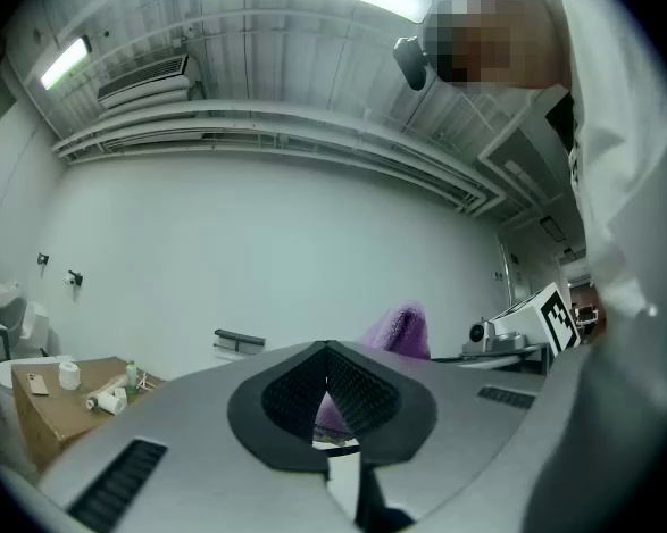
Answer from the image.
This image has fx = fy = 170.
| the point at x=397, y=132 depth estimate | 1.036 m |
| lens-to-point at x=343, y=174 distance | 1.447 m |
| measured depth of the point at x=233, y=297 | 0.962 m |
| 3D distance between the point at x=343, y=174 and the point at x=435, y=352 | 1.701 m |
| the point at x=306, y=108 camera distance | 0.917 m |
